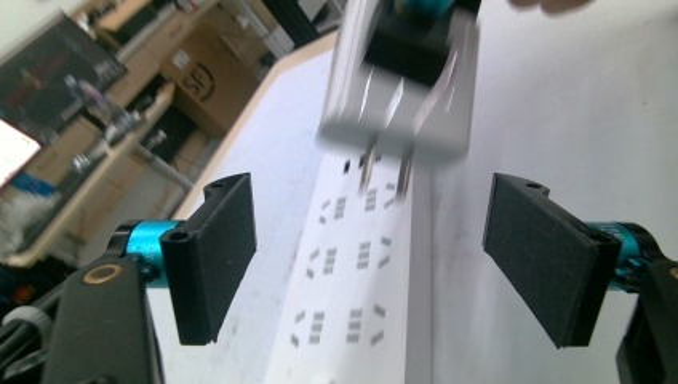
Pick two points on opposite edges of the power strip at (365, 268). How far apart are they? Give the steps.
Real size ≈ 9.0 cm
Endpoints: (293, 268), (430, 268)
Size in pixels = 430 - 293 = 137 px
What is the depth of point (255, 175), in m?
0.422
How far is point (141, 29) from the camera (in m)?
2.159
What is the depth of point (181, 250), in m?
0.070
